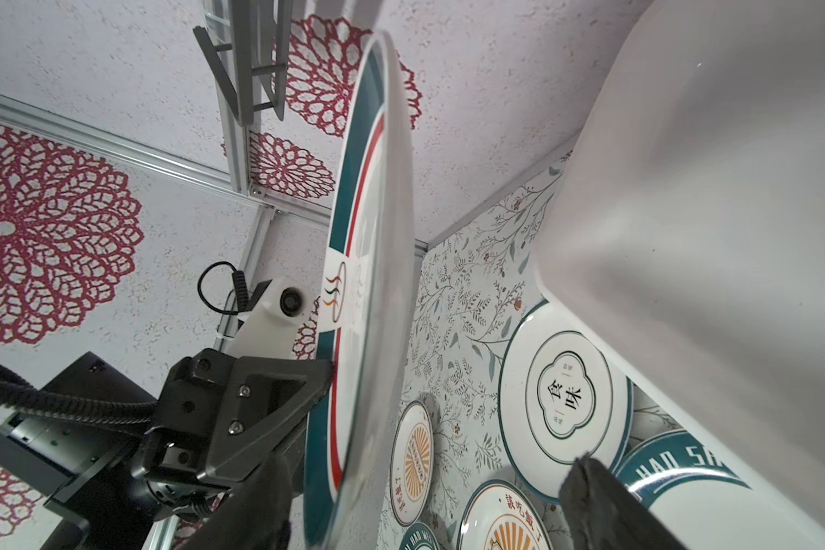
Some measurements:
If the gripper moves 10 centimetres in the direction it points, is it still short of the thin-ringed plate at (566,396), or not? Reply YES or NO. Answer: YES.
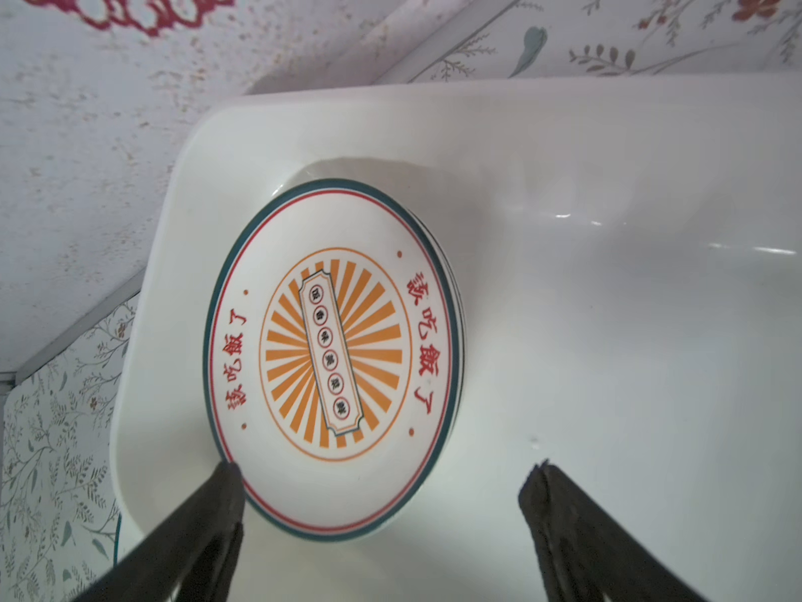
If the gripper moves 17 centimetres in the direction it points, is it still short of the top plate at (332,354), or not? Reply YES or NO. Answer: NO.
